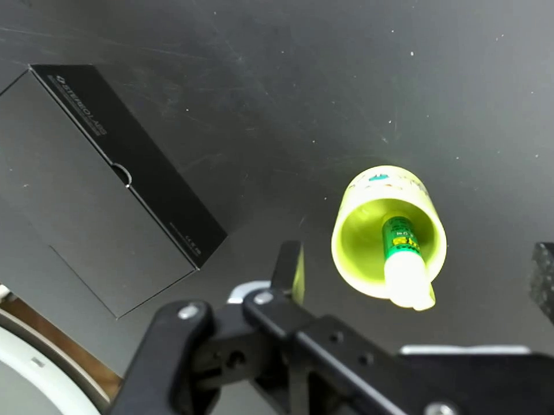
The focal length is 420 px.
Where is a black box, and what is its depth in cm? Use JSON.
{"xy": [69, 159], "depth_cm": 33.7}
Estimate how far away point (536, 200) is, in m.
0.399
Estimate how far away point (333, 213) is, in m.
0.419
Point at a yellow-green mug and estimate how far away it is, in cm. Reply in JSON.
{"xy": [385, 191], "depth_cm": 31.7}
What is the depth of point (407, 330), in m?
0.457
